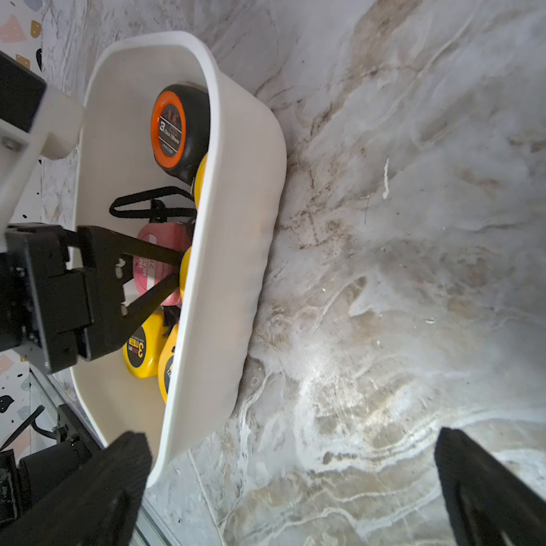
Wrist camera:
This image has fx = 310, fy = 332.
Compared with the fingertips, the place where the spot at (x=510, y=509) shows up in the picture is lower.
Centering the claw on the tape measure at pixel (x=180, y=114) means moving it 72 millimetres to the left and 84 millimetres up.
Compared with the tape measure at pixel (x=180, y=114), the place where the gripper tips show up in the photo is lower.
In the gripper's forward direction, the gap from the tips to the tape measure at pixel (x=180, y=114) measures 147 millimetres.
